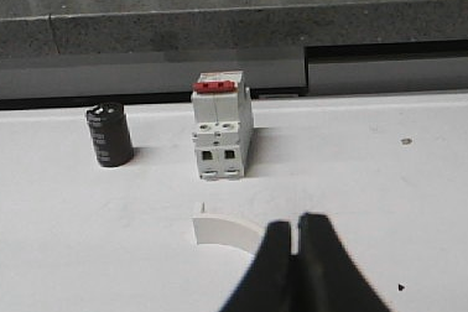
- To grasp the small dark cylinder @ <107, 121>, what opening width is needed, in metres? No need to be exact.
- I'd put it at 0.03 metres.
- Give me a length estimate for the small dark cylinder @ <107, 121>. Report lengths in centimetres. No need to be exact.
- I'd say 5 centimetres.
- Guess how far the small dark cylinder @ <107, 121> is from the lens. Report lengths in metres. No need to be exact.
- The camera is 0.48 metres from the small dark cylinder @ <107, 121>.
